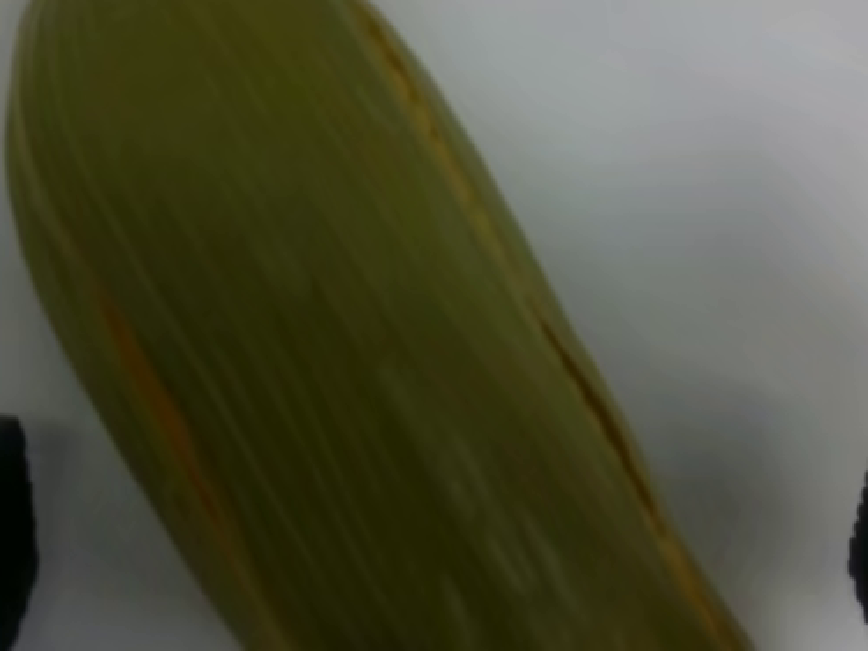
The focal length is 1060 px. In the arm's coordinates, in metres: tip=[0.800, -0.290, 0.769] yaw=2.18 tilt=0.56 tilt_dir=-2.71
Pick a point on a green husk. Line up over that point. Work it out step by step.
Green husk: at (337, 370)
Going straight down, the gripper lands at: (461, 507)
Gap right in the image ≈ -0.015 m
Gap up in the image ≈ 0.015 m
Image right, in the arm's axes = (cos(yaw), sin(yaw)) = (cos(2.18), sin(2.18)) = (-0.572, 0.820)
Image up, in the arm's axes = (-sin(yaw), cos(yaw)) = (-0.820, -0.572)
Move = gap right · image right + gap up · image up = -0.015 · (-0.572, 0.820) + 0.015 · (-0.820, -0.572) = (-0.004, -0.021) m
Target = tip + move = (0.800, -0.290) + (-0.004, -0.021) = (0.796, -0.311) m
Distance to move = √((-0.004)² + (-0.021)²) = 0.021 m
Lined up before the move (within 0.02 m)? 0.021 ≥ 0.02, so no
